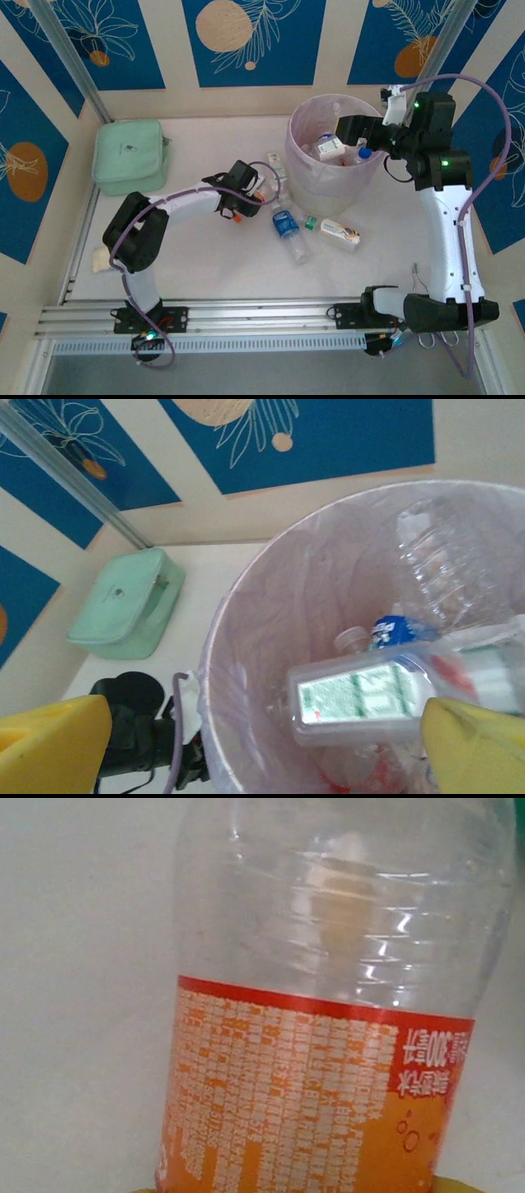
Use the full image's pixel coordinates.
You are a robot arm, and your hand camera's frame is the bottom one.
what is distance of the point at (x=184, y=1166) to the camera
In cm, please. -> The depth is 8.2 centimeters.
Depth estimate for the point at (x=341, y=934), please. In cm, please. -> The camera is 8.2 centimeters from the point at (x=341, y=934).
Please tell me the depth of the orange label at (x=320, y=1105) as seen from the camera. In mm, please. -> That's 72 millimeters.
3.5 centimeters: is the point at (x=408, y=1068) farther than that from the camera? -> Yes
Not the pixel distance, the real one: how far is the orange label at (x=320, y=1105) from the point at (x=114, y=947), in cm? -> About 8.6 centimeters apart.
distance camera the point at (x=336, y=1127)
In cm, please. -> 7.2 centimeters.
